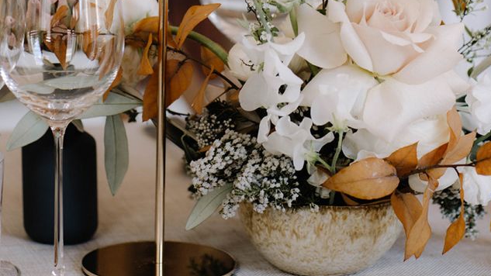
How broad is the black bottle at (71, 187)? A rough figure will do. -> Somewhere near 51 mm.
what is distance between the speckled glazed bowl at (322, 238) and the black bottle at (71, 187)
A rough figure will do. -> I get 192 mm.
